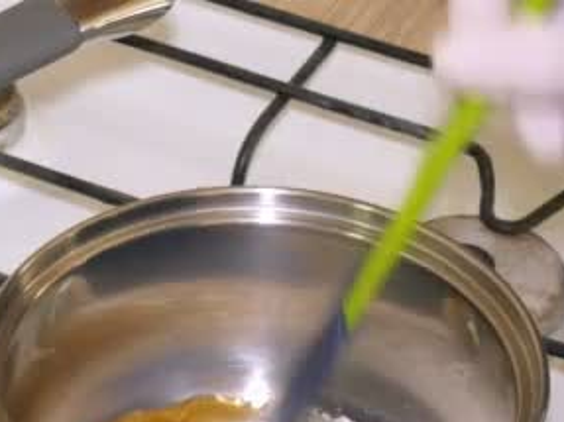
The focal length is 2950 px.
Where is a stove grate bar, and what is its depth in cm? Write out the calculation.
Location: (378, 122)
Opposite edges: (118, 40), (563, 209)
Size in pixels = √((563 − 118)² + (209 − 40)²) = 476 px
True size ≈ 15.9 cm
Depth = focal length × true size ÷ size in pixels = 2950 × 15.9 ÷ 476 = 98.5 cm
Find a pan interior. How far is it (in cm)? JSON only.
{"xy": [246, 348], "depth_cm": 94.5}
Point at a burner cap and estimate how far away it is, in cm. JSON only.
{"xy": [519, 269], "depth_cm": 99.0}
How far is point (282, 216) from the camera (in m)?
0.918
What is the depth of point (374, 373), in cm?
92.9
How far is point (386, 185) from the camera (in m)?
1.036
